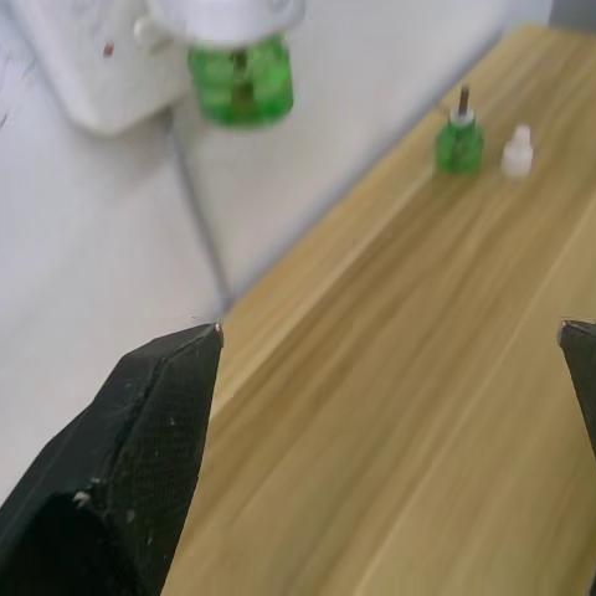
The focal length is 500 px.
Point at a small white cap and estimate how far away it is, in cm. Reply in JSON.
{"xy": [517, 148], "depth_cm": 43.2}
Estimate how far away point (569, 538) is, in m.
0.275
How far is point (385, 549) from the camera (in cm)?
28.3
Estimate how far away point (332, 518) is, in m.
0.297
